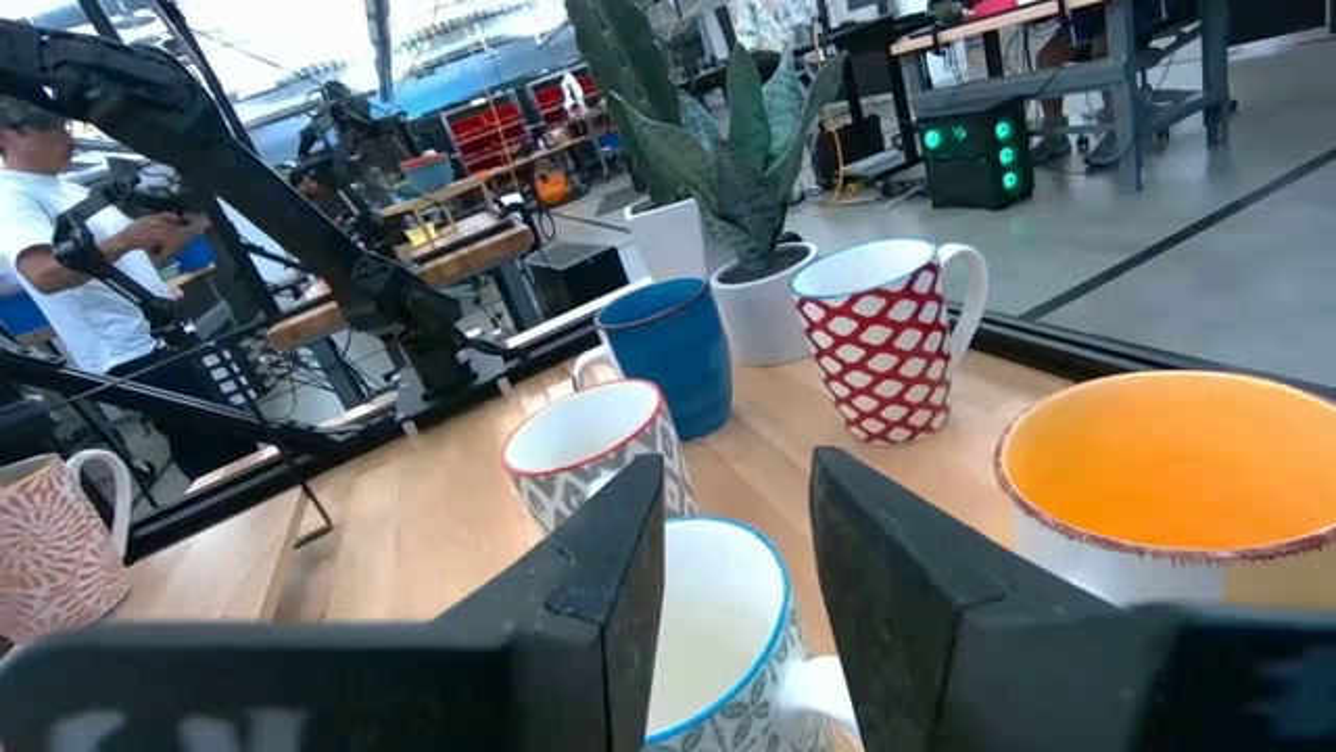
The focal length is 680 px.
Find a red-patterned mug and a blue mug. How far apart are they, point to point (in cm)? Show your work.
Red-patterned mug: pixel (869, 299), depth ≈ 35.8 cm
Blue mug: pixel (660, 326), depth ≈ 45.9 cm
Gap in the image plane ≈ 11.1 cm
Depth gap = 45.9 − 35.8 = 10.1 cm
Distance = √(gap in the image plane² + depth gap²) = √(11.1² + 10.1²) = 15.0 cm
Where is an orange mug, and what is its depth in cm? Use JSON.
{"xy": [1165, 466], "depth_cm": 21.4}
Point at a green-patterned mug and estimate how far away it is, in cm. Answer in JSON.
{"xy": [744, 696], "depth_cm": 16.0}
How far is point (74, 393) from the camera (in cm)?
62.8
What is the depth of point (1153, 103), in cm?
299.3
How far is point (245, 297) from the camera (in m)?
2.01
